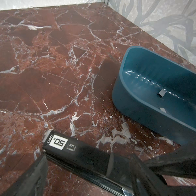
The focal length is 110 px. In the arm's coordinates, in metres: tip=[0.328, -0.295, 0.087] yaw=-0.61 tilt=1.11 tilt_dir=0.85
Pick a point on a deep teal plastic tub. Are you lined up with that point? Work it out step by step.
Deep teal plastic tub: at (127, 101)
Spot straight below the gripper: (80, 166)
Offset right in the picture ≈ 0.077 m
Offset up in the picture ≈ 0.089 m
Picture right, in the arm's axes = (cos(yaw), sin(yaw)) = (cos(-0.61), sin(-0.61)) = (0.820, -0.573)
Picture up, in the arm's axes = (-sin(yaw), cos(yaw)) = (0.573, 0.820)
Move = offset right * picture right + offset up * picture up = 0.077 * (0.820, -0.573) + 0.089 * (0.573, 0.820) = (0.114, 0.029) m
Target = tip + move = (0.328, -0.295) + (0.114, 0.029) = (0.442, -0.266) m
Length of the move = sqrt(0.114^2 + 0.029^2) = 0.118 m
Lined up (within 0.02 m)? 0.118 >= 0.02, so no
